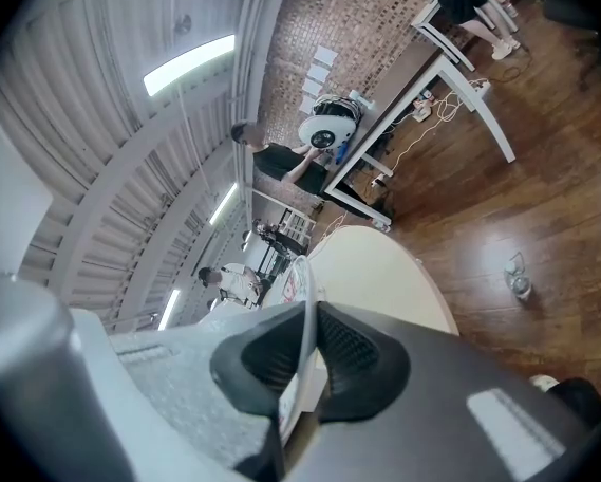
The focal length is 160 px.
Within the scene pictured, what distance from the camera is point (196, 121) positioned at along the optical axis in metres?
1.869

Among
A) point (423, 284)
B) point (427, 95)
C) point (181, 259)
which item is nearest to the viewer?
point (423, 284)

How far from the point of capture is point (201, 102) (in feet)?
4.665

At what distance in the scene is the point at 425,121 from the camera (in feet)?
3.670

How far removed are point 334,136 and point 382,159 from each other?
1340 mm

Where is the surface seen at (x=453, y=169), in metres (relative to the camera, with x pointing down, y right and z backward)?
(-0.472, 1.046, -0.752)

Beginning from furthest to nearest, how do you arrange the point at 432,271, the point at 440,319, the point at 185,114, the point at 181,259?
the point at 181,259 > the point at 185,114 > the point at 432,271 > the point at 440,319

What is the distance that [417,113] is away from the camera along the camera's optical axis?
3.637 ft

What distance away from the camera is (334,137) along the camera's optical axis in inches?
35.33

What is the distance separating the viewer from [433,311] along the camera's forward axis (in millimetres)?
136

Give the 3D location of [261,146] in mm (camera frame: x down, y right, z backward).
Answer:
(-775, -336, -1184)

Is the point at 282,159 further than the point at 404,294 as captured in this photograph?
Yes

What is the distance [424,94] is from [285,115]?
2163mm

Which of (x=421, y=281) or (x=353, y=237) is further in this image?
(x=353, y=237)

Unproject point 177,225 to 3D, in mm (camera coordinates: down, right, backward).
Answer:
(-217, -2044, -2339)

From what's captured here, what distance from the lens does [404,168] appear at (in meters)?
1.326

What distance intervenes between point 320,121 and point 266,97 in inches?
87.67

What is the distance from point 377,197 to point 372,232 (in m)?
1.590

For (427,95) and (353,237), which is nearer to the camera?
(353,237)

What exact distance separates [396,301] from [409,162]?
1.658 metres

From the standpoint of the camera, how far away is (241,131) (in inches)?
40.21

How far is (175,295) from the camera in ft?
8.813

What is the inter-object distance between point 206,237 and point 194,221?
75.1 centimetres
